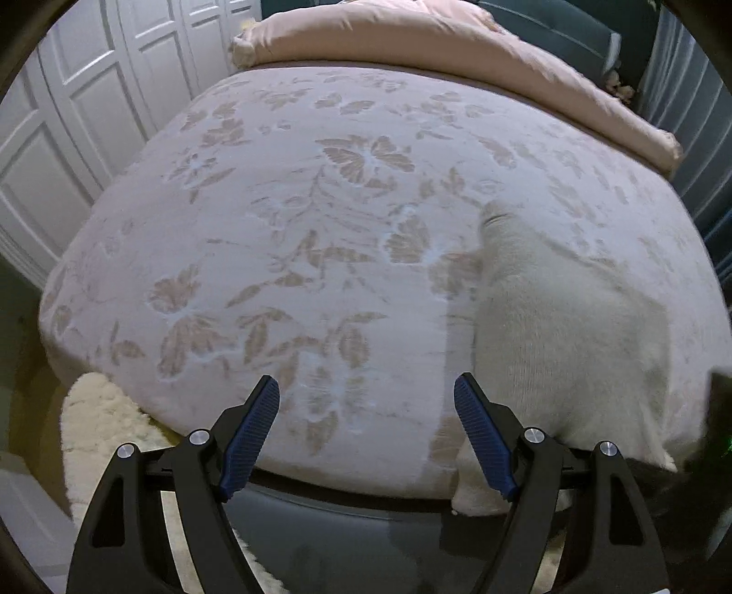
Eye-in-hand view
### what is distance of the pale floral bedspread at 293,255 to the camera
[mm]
273 millimetres

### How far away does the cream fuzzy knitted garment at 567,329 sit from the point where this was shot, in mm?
168 millimetres

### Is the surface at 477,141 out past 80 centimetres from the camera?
No

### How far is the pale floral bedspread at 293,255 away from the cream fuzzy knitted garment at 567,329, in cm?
25 centimetres

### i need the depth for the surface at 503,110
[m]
0.49 metres

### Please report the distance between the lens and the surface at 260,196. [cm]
31 centimetres

